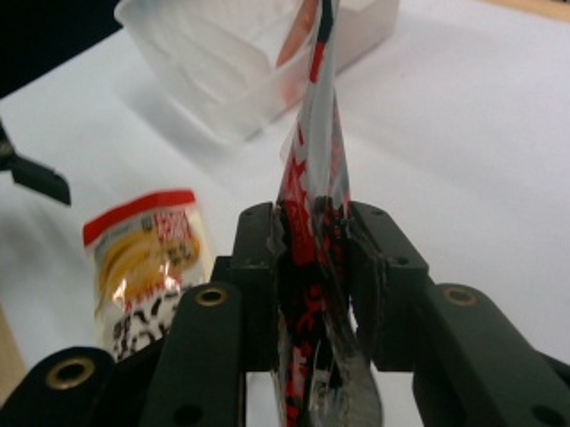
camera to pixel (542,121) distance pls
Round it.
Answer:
around 29 centimeters
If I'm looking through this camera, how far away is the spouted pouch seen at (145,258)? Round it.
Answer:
around 26 centimeters
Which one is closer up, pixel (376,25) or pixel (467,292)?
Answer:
pixel (467,292)
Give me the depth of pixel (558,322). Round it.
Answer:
around 21 centimeters
